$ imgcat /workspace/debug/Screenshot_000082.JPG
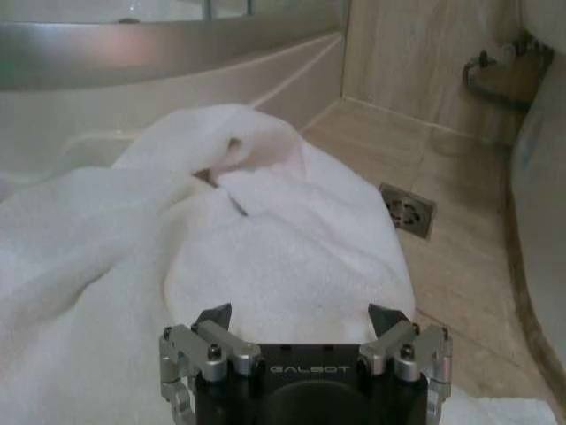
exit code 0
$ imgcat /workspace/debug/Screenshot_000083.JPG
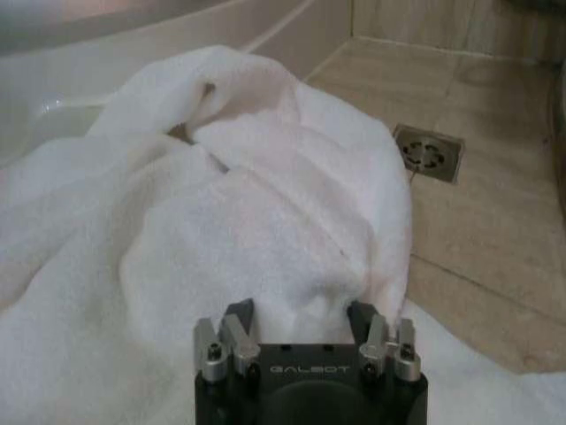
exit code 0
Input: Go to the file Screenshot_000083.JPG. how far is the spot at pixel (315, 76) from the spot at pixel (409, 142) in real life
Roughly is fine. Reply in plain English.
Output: Around 26 cm.
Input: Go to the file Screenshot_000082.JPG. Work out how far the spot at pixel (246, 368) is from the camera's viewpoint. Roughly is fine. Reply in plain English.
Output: The depth is 14 cm.
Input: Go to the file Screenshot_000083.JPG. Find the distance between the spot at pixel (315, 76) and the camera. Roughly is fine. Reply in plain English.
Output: Looks like 59 cm.
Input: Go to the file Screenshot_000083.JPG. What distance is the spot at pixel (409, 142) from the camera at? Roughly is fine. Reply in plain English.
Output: About 39 cm from the camera.
